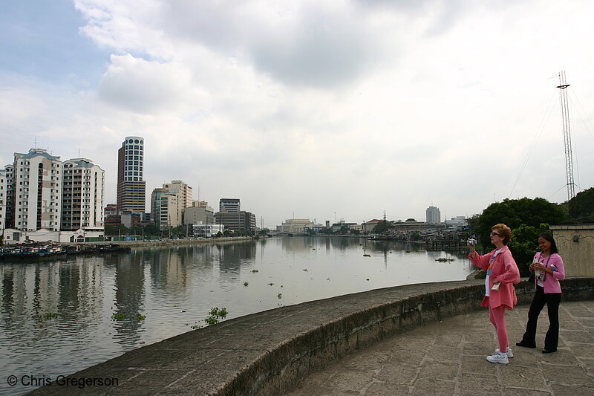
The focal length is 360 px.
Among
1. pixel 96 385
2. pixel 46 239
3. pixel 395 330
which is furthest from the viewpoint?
pixel 46 239

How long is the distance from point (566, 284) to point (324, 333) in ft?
19.6

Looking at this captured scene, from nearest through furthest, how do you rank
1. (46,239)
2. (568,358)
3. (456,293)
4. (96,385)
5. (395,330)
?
(96,385), (568,358), (395,330), (456,293), (46,239)

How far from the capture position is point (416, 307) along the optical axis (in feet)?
17.8

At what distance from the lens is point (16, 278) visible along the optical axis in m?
33.9

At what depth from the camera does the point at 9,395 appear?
10.4 meters

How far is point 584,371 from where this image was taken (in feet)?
11.8

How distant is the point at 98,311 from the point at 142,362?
66.8 ft

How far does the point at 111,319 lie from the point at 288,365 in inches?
727

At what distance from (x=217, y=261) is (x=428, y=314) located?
161 ft

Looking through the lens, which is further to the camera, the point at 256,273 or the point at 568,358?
the point at 256,273

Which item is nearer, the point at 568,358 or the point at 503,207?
the point at 568,358

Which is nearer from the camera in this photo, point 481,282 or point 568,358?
point 568,358

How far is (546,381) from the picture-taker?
3377 mm

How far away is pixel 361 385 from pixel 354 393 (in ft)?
0.65

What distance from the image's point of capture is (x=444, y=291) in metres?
5.95

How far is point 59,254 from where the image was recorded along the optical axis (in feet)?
192

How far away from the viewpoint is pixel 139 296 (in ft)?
81.3

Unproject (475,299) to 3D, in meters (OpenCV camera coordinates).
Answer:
(3.17, 1.79, 6.43)

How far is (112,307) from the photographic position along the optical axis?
2148cm

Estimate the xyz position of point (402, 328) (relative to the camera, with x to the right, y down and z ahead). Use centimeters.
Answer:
(150, 184, 514)

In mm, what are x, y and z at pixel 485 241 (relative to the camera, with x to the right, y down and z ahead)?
(19800, 4530, 38125)

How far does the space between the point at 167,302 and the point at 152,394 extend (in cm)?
2244
